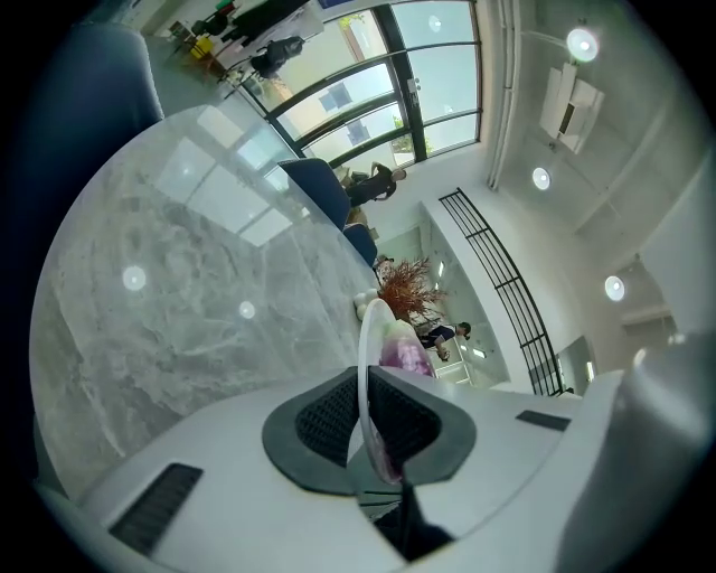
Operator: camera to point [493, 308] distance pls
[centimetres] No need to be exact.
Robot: 307
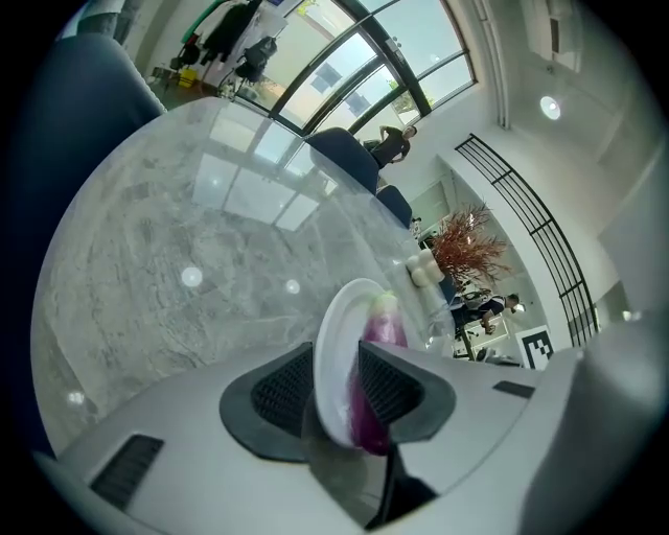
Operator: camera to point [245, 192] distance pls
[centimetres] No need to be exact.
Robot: 14
